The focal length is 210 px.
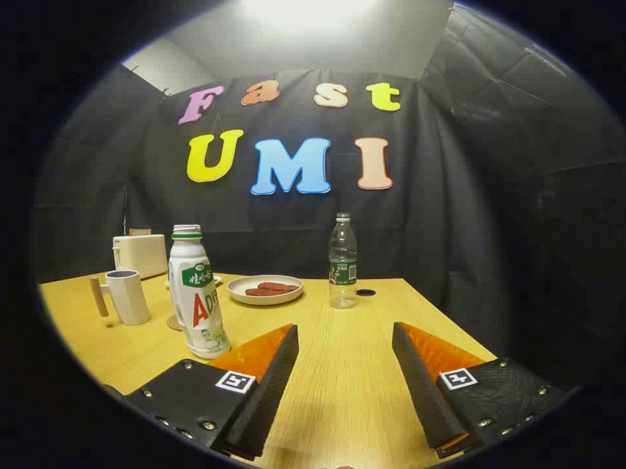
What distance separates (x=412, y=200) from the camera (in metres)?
0.78

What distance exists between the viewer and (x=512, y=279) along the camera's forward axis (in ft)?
1.50

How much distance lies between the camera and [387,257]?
78.8cm

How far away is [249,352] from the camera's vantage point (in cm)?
10.2

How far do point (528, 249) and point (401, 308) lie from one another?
0.52m

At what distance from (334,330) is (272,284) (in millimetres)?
266

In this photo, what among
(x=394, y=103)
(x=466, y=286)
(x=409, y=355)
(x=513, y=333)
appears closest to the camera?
(x=409, y=355)

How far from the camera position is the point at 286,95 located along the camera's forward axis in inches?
33.24

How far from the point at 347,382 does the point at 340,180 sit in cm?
77.0

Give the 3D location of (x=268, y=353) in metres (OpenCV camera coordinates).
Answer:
(-0.029, 0.077, 0.104)

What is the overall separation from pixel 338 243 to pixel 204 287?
272 mm

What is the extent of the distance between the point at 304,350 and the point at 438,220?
2.404 feet

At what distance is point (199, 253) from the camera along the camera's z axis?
22.9 centimetres

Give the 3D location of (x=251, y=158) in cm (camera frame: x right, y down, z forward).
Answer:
(-27.8, -37.6, 85.5)

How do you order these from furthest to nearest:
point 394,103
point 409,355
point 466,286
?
point 394,103
point 466,286
point 409,355

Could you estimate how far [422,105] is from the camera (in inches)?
29.65

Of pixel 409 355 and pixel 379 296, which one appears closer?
pixel 409 355

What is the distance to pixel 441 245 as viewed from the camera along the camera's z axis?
2.363 ft

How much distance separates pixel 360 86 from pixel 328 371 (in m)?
1.22

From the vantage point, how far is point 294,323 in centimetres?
34.4

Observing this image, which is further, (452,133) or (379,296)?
(452,133)

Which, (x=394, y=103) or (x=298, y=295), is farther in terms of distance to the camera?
(x=394, y=103)

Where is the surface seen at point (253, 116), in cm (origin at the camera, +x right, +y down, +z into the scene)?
(-31.0, -64.7, 86.0)
